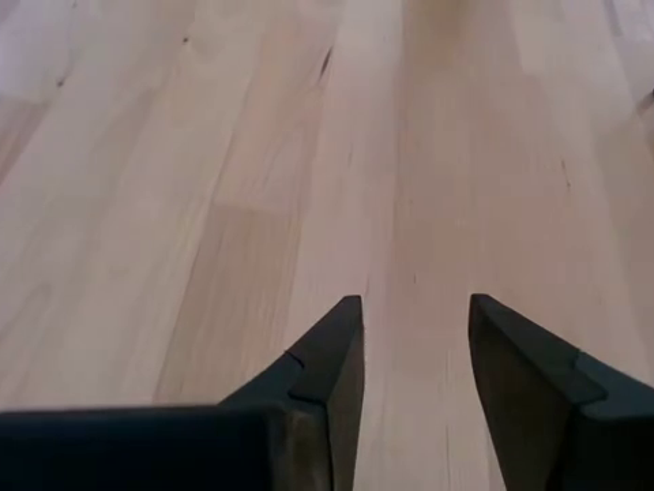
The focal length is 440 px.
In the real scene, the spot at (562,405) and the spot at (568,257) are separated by 21 centimetres, point to point.
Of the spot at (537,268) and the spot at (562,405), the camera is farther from the spot at (537,268).
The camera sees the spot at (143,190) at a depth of 23 centimetres.
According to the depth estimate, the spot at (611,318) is 22 centimetres from the camera.
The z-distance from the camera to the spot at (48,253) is 21 centimetres.
